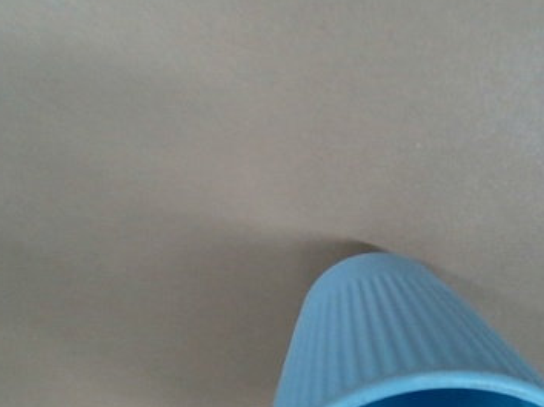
**Question:** Camera distance of the point at (392, 384)?
Options: 25.3 cm | 16.9 cm | 11.3 cm
**Answer:** 11.3 cm

**Question:** So how much further back is the point at (271, 229) than the point at (494, 347), then?
Options: 5.9 cm | 9.3 cm
**Answer:** 9.3 cm

**Question:** Distance of the point at (215, 25) from the lens?
Options: 12.1 cm | 21.9 cm
**Answer:** 21.9 cm

**Question:** For the log: distance between the point at (215, 25) and the point at (494, 347)?
Options: 14.7 cm | 5.1 cm | 8.7 cm | 25.1 cm
**Answer:** 14.7 cm

**Question:** What's the depth to the point at (45, 329)?
Options: 24.4 cm | 46.3 cm | 6.8 cm | 12.9 cm
**Answer:** 24.4 cm

**Question:** i need the depth for the point at (106, 77)
Options: 22.6 cm | 46.3 cm
**Answer:** 22.6 cm

**Question:** Give an estimate of the distance between the point at (392, 384) and the point at (206, 215).
Options: 20.4 cm | 49.7 cm | 13.1 cm | 31.8 cm
**Answer:** 13.1 cm

